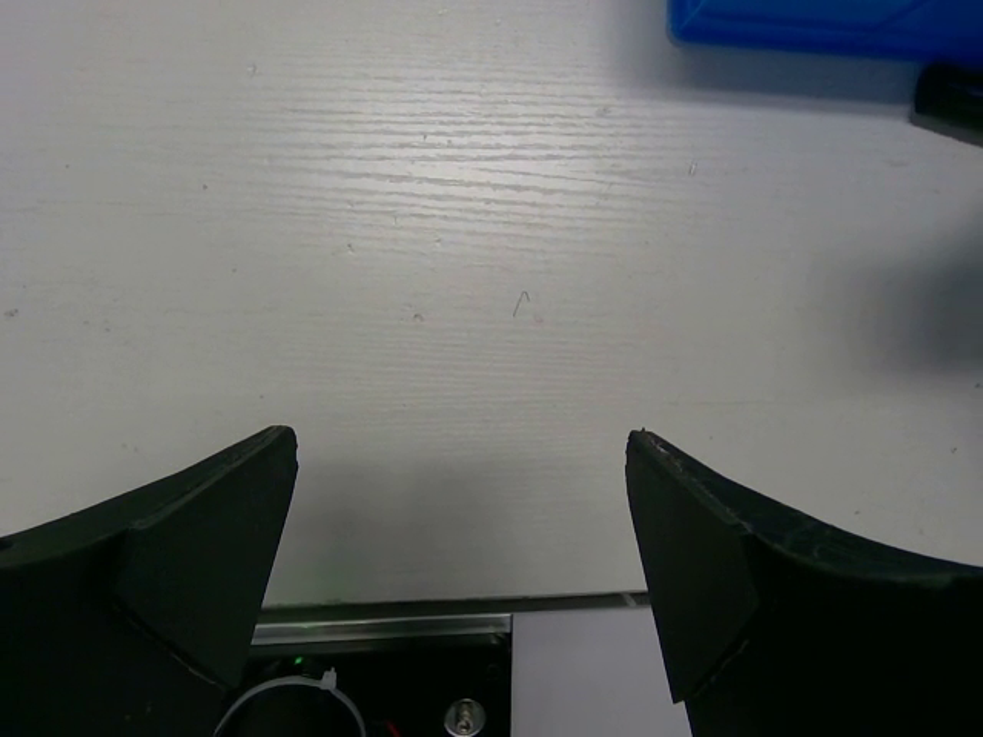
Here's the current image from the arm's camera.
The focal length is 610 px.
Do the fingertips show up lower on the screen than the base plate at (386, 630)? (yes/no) no
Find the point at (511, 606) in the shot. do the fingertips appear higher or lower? higher
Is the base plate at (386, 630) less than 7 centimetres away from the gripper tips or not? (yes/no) no
